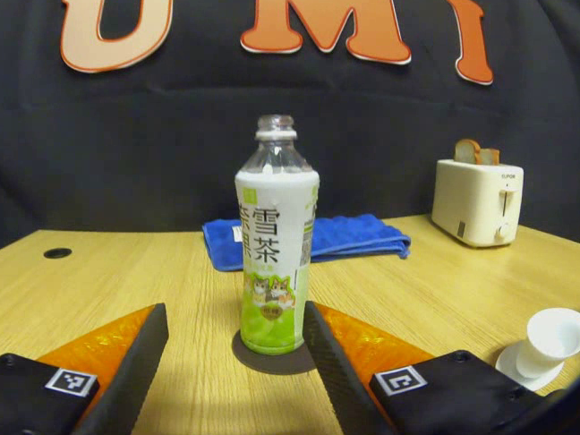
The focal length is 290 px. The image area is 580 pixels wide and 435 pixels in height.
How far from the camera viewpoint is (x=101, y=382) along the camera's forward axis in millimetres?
67

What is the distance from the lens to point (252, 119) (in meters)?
0.461

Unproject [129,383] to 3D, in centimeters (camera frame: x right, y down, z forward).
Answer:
(-5.4, 7.4, 7.8)

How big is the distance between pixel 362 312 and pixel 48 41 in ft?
2.488

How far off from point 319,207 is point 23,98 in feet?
2.190

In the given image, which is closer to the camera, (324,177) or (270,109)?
(270,109)

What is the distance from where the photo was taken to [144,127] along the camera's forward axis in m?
0.426

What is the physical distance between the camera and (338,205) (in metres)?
0.574

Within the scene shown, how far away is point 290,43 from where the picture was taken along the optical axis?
419 mm

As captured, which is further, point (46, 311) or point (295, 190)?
point (46, 311)

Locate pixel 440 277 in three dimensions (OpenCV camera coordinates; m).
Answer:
(0.210, 0.097, 0.348)

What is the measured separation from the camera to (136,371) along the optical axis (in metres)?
0.088

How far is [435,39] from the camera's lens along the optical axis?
1.462 feet

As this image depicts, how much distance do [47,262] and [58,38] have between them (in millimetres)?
507

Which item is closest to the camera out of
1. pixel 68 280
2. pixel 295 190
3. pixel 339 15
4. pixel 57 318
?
pixel 295 190

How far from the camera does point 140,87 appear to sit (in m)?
0.397

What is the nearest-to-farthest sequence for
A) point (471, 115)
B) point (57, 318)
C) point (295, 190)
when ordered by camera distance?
point (295, 190)
point (57, 318)
point (471, 115)

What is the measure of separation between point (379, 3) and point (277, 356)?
676mm

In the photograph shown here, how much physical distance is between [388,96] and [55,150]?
666 mm

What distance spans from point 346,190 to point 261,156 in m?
0.419

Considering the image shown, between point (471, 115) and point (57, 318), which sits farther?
point (471, 115)

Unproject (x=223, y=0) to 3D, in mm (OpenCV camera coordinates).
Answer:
(-99, -454, 374)

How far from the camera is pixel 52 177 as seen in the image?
41.2cm
